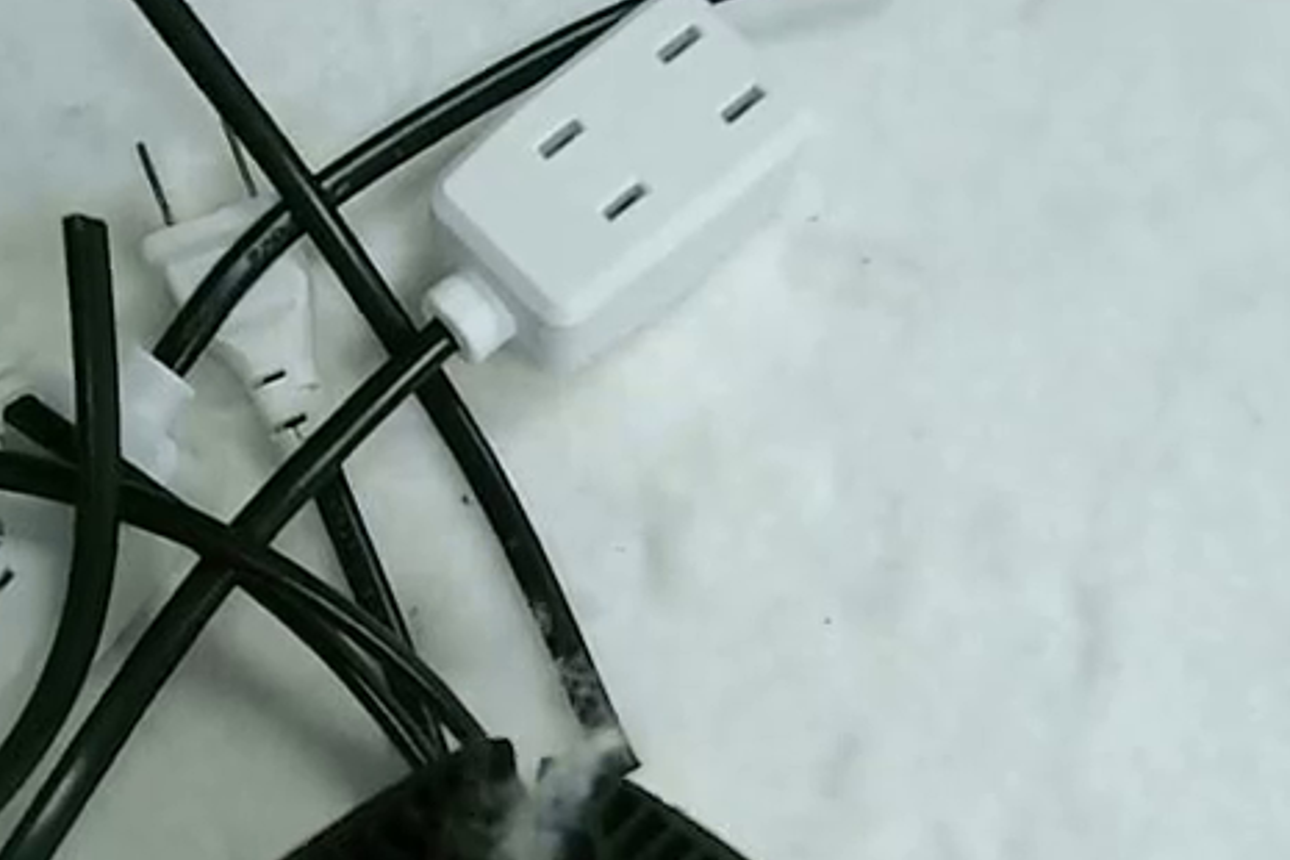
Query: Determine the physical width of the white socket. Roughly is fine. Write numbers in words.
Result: forty-six millimetres
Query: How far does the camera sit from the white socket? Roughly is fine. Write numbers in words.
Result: one hundred sixty-five millimetres
